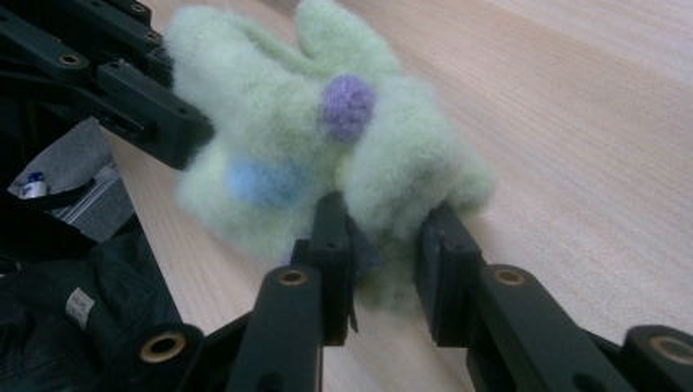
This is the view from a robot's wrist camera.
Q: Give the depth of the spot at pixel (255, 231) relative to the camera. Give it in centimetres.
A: 9.9cm
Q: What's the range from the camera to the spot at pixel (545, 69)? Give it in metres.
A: 0.134m
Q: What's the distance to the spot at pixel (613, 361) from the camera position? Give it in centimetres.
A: 5.7cm
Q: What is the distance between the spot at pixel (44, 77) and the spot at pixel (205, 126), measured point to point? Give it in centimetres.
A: 4.8cm
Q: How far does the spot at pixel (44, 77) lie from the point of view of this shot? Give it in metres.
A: 0.106m
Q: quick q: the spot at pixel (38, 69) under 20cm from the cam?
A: yes
